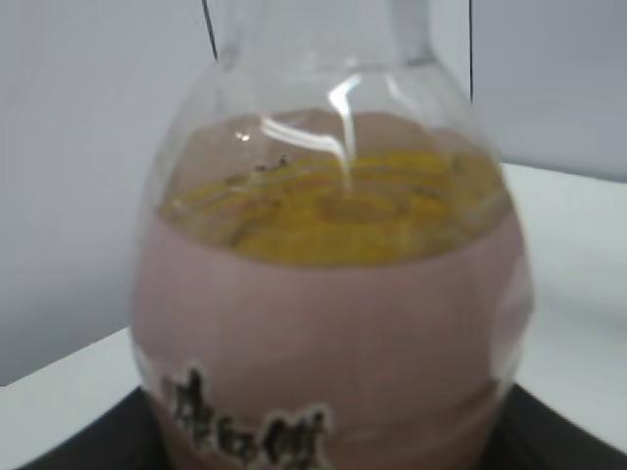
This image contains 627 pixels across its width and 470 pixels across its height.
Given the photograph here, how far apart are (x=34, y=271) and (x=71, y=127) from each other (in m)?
0.147

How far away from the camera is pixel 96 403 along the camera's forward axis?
0.373m

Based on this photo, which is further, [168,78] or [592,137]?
[592,137]

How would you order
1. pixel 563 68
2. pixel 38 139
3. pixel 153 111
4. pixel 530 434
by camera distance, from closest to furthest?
pixel 530 434
pixel 38 139
pixel 153 111
pixel 563 68

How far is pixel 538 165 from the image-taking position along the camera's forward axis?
0.723 m

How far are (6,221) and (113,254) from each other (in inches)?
4.24

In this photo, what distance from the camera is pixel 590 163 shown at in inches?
26.36

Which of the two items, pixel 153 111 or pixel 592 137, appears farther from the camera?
pixel 592 137

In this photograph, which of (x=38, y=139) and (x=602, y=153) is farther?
(x=602, y=153)

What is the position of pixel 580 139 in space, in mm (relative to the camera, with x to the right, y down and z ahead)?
(366, -109, 667)

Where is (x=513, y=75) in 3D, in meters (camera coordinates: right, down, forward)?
(0.287, -0.205, 0.696)

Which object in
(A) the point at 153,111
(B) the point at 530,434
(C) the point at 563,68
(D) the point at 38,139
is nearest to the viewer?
(B) the point at 530,434

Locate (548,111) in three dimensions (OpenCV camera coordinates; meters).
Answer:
(0.330, -0.152, 0.682)

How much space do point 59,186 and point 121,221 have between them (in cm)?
7.4

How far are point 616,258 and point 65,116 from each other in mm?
557

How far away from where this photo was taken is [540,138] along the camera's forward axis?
70.6 cm

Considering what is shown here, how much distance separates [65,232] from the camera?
0.492 m

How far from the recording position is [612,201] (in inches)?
23.23

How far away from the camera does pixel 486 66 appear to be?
719 millimetres

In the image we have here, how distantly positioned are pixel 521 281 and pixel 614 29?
350mm

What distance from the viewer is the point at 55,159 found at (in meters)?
0.474

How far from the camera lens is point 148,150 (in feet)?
1.762

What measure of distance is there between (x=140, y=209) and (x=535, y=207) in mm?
471
